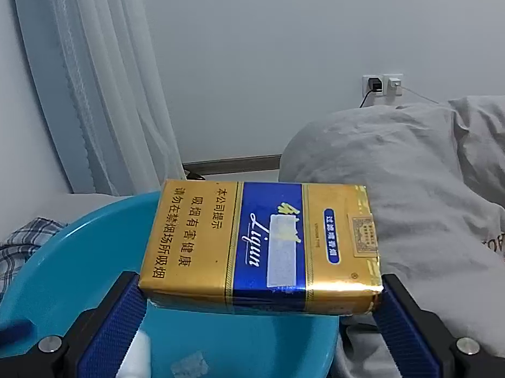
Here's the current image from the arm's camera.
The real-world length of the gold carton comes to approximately 8.3 centimeters.
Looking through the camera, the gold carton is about 11.4 centimeters away.
